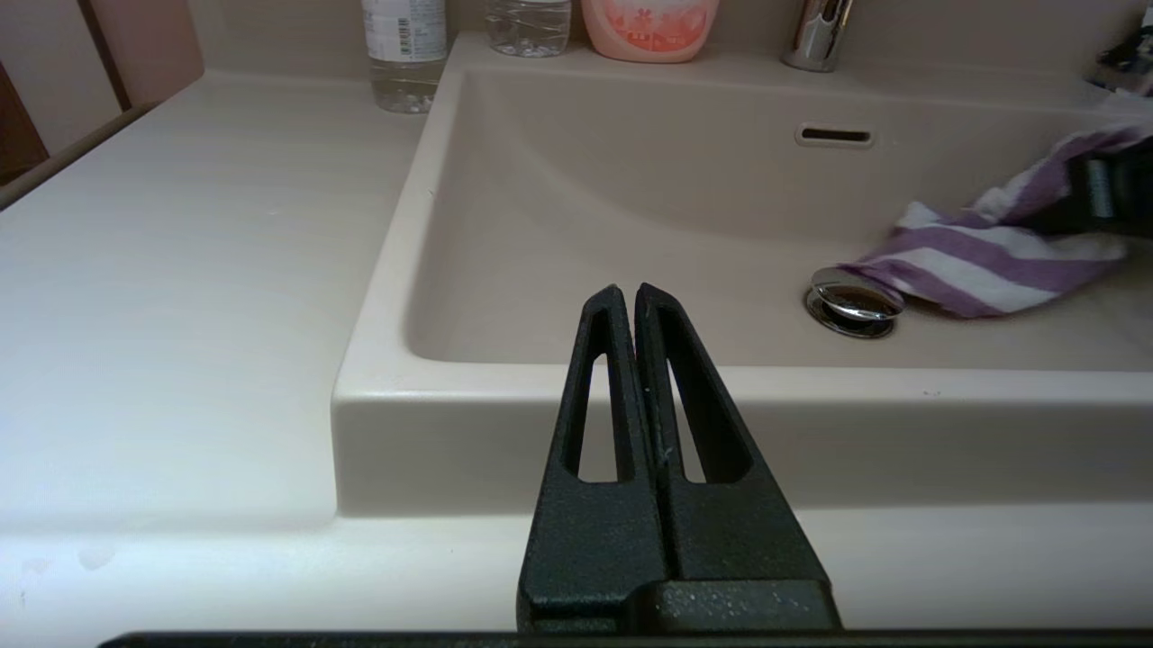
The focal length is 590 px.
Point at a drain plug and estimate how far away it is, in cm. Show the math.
Pixel: (854, 301)
Edges: (811, 286), (895, 325)
Size in pixels = √((895 − 811)² + (325 − 286)²) = 93 px
Physical size ≈ 6.2 cm
Depth = focal length × physical size ÷ size in pixels = 590 × 6.2 ÷ 93 = 39.3 cm
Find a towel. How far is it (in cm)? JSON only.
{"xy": [982, 265], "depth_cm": 40.3}
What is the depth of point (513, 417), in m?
0.173
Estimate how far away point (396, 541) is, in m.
0.188
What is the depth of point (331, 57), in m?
0.499
